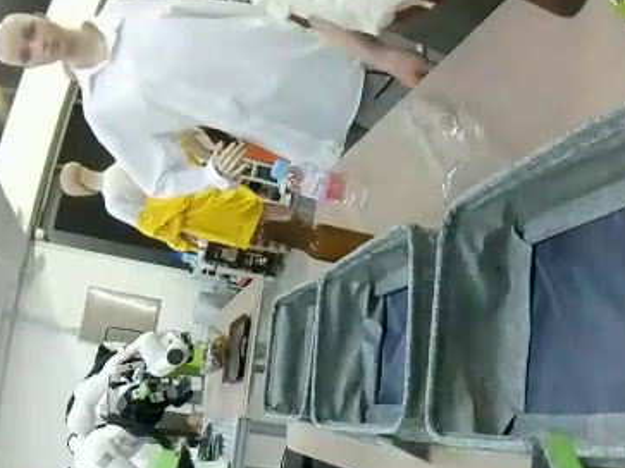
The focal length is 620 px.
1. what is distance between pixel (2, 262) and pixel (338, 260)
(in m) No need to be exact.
4.7m
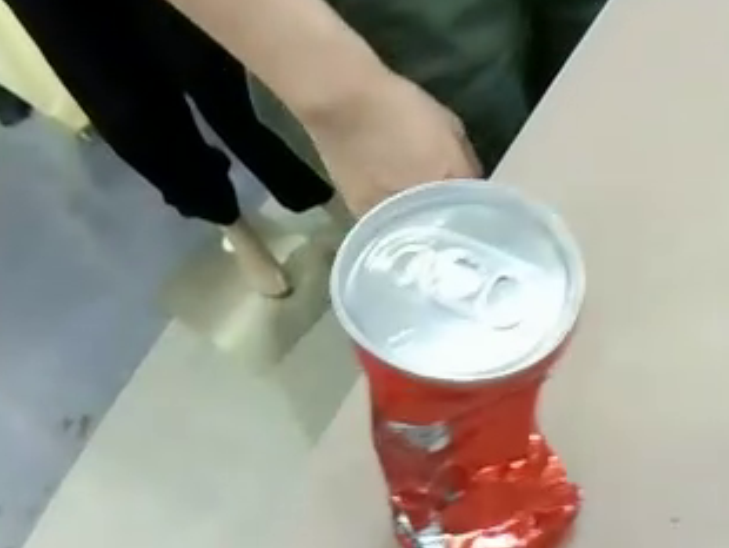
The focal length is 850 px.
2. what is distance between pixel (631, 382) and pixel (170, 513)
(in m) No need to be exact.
1.2m
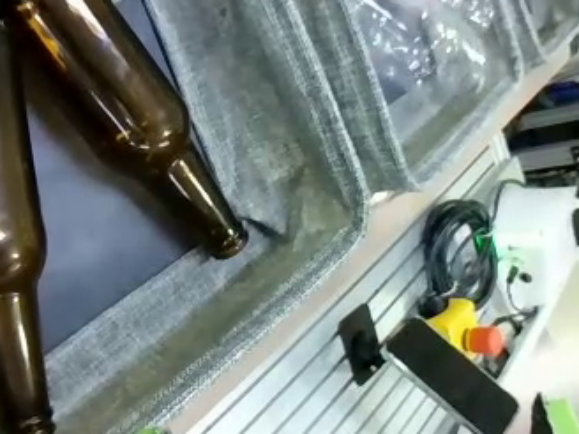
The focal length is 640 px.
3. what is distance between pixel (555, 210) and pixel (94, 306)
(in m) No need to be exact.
0.8m
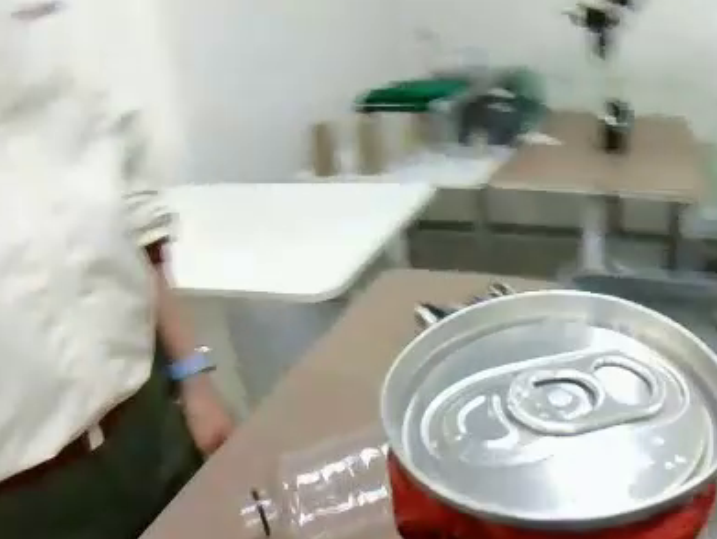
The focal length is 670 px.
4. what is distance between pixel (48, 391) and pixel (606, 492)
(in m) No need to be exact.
0.6m
